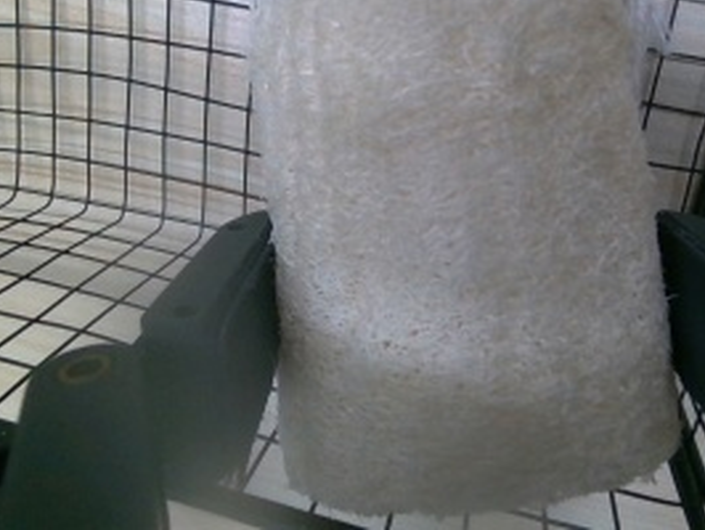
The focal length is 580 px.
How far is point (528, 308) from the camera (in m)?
0.076
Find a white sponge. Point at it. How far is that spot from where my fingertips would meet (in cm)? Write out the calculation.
Where the fingertips would meet: at (463, 245), depth ≈ 11.2 cm
White sponge: at (478, 393), depth ≈ 7.6 cm
Forward = object depth − fingertip depth = 7.6 − 11.2 = -3.6 cm
Right of the fingertips ≈ -0.1 cm
Down from the fingertips ≈ 1.8 cm
Total distance = √(forward² + right² + down²) = √((-3.6)² + (-0.1)² + 1.8²) = 4.0 cm
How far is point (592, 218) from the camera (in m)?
0.078
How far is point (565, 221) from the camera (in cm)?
7.7
